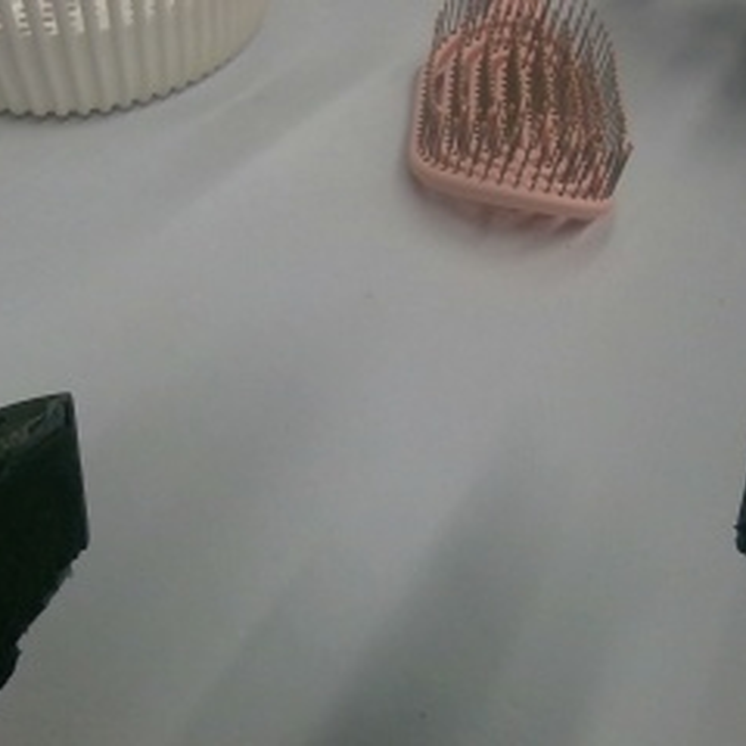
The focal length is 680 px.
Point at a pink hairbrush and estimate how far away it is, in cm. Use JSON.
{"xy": [517, 135], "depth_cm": 23.9}
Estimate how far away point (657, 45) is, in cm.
31.6
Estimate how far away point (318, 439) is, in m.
0.170
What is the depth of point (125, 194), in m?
0.216
